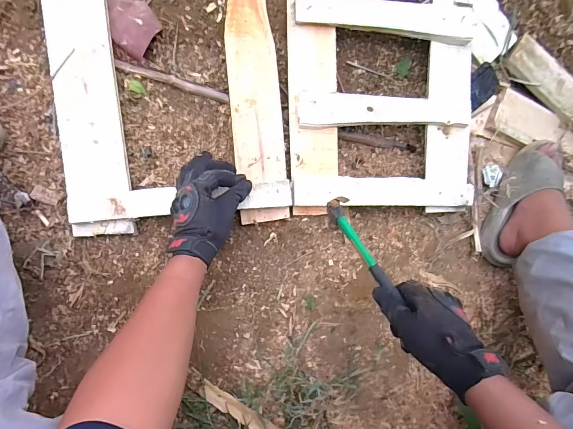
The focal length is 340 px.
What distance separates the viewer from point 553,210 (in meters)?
0.599

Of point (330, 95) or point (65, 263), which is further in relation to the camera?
point (330, 95)

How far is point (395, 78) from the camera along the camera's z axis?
0.725m

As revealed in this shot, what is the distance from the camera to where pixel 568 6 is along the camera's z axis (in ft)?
2.614

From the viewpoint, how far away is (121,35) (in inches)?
24.20

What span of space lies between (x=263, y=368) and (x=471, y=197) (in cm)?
49.6

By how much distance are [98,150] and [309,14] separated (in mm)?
428

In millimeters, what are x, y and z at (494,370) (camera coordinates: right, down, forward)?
(210, 157, 319)

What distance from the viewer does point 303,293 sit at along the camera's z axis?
1.940 feet

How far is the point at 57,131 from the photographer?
569 millimetres

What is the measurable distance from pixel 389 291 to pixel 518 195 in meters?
0.455

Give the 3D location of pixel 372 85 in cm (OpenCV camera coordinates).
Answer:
(18.0, -26.1, 71.8)

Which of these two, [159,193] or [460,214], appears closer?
[159,193]

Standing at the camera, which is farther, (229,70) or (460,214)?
(460,214)

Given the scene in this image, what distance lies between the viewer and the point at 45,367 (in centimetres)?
48.5

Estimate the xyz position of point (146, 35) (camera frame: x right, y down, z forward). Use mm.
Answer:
(-234, -298, 617)

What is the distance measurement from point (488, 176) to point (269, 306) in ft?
1.801

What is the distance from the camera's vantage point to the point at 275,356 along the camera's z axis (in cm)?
53.6

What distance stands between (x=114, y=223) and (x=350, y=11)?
0.552m

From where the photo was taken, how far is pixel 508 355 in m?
0.607

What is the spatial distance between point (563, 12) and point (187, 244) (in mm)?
977
